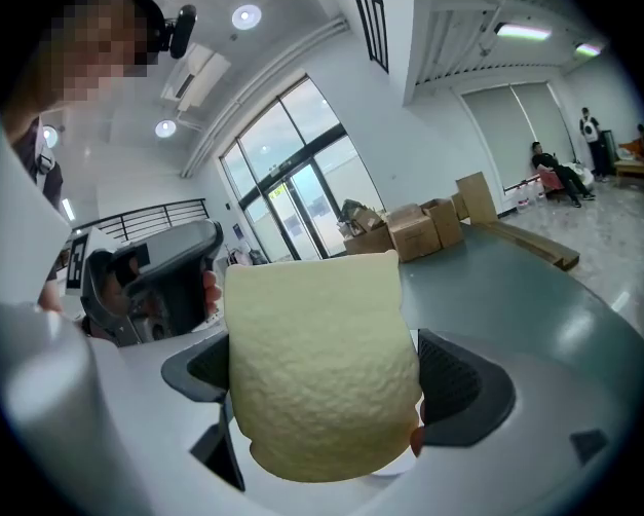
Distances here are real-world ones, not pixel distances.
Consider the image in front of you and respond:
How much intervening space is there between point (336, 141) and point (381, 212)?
1.799 metres

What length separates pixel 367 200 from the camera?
3051 mm

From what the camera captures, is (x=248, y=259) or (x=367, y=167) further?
(x=248, y=259)

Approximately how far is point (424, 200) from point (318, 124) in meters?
2.748

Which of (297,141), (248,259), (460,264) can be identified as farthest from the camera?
(248,259)

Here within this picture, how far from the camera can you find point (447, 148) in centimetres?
193.1

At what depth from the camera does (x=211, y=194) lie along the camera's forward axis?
13.373ft

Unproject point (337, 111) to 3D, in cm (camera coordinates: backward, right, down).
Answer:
(-241.5, 30.8, -294.9)

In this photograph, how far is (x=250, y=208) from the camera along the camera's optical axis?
13.669 feet

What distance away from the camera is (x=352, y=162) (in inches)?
113.72

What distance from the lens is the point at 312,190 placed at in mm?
3376

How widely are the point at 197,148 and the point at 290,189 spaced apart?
312.8 centimetres

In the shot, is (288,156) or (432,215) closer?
(432,215)

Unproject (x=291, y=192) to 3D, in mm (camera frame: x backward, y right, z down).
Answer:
(-3567, -751, -1586)

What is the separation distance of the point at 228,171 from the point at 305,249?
343.2 cm

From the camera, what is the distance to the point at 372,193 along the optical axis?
296.1 cm

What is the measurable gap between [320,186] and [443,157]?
8.212ft

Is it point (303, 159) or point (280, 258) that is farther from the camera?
point (280, 258)

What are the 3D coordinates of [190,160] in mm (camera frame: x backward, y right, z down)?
(-3338, -3936, -2881)

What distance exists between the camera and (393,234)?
1.881 meters

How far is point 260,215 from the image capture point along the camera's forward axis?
4.125m

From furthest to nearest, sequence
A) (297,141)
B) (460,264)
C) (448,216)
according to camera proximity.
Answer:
(297,141)
(448,216)
(460,264)

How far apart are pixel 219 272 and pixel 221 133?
422.9cm
